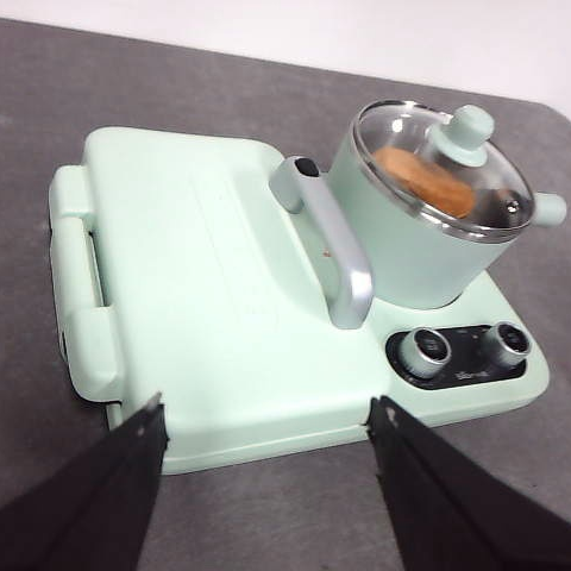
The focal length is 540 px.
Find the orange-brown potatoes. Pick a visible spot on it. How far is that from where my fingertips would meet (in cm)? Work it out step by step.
Where the fingertips would meet: pixel (275, 415), depth ≈ 12.3 cm
Orange-brown potatoes: pixel (422, 179), depth ≈ 41.2 cm
Ahead = object depth - fingertip depth = 41.2 - 12.3 = 28.9 cm
Right of the fingertips ≈ 11.5 cm
Down from the fingertips ≈ -11.1 cm
Distance = √(ahead² + right² + down²) = √(28.9² + 11.5² + (-11.1)²) = 33.0 cm
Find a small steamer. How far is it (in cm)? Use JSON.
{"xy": [405, 244], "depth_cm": 39.1}
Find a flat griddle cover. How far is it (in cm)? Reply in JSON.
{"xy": [204, 274], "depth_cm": 34.2}
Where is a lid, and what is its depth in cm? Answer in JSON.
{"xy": [440, 161], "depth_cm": 40.9}
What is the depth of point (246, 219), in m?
0.391
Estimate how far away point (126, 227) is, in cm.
34.8
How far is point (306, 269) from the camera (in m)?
0.376
